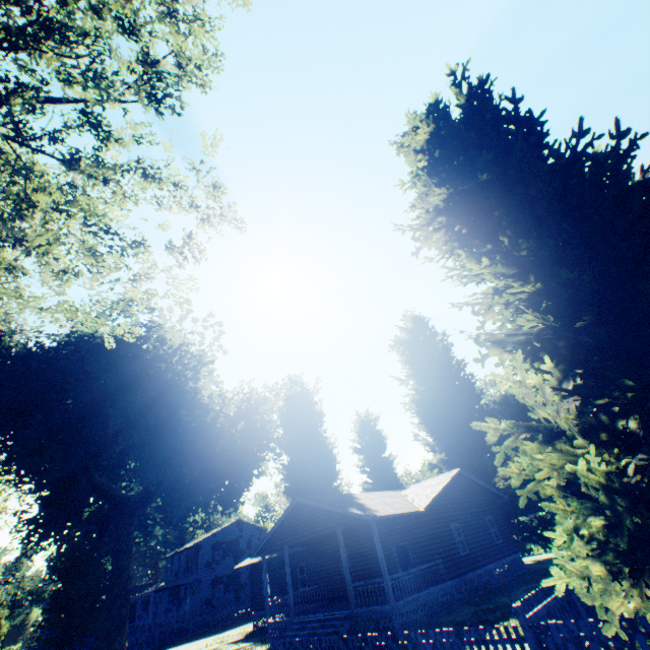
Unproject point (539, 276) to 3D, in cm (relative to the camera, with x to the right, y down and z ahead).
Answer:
(440, -99, 666)

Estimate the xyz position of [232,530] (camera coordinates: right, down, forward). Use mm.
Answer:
(-12322, 27270, 43094)

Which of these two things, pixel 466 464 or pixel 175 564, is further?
pixel 175 564

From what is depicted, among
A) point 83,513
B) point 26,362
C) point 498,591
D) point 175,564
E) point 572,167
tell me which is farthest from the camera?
point 175,564

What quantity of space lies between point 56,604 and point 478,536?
27.0 m

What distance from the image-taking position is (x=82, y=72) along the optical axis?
16.6ft

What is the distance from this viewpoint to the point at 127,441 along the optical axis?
1000 inches

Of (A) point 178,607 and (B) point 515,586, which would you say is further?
(A) point 178,607

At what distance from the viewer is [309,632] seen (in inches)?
635

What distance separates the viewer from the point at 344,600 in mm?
21000

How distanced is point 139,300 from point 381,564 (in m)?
15.6

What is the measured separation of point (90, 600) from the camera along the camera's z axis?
20141 mm

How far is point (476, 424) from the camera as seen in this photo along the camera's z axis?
6.77m

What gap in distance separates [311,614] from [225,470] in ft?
62.7

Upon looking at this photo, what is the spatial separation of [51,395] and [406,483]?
114 feet

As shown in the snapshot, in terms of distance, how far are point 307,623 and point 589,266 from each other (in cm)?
2152

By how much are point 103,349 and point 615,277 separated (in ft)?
115

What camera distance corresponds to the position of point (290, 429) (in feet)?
102

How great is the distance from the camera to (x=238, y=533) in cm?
4338

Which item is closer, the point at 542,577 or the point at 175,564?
the point at 542,577

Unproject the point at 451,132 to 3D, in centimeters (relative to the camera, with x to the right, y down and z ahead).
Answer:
(361, -550, 929)

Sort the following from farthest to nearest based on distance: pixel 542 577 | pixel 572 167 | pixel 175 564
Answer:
pixel 175 564
pixel 542 577
pixel 572 167

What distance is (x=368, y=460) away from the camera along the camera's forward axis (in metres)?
38.1
